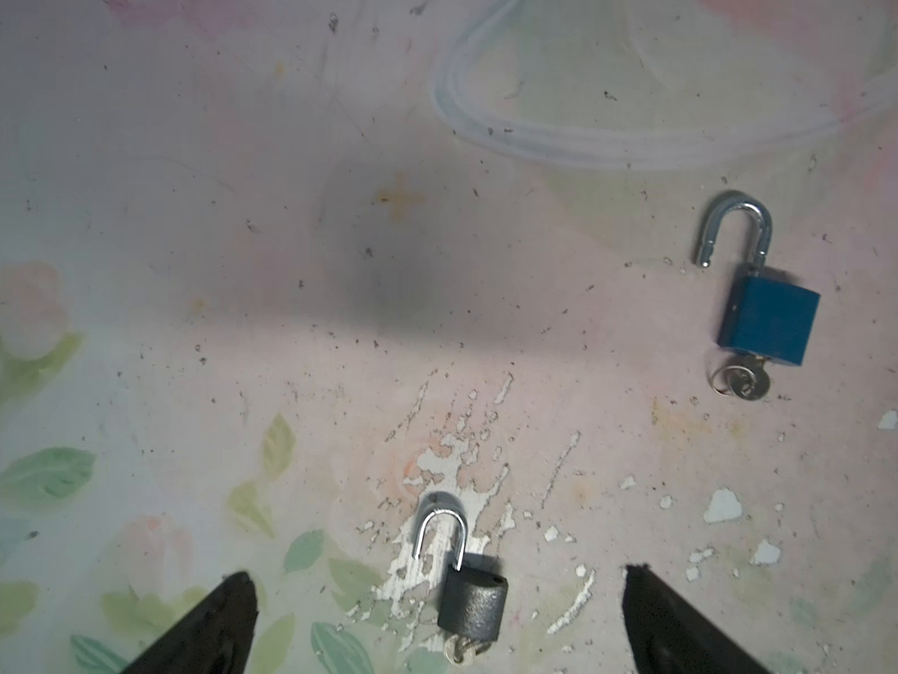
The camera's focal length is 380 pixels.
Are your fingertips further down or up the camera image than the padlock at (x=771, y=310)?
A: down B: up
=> A
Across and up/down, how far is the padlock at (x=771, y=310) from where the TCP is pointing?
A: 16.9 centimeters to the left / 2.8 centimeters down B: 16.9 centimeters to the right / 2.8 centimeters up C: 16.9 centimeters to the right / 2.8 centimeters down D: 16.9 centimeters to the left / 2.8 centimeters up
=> B
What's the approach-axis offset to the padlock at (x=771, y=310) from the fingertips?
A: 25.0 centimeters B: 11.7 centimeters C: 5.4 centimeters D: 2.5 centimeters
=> B
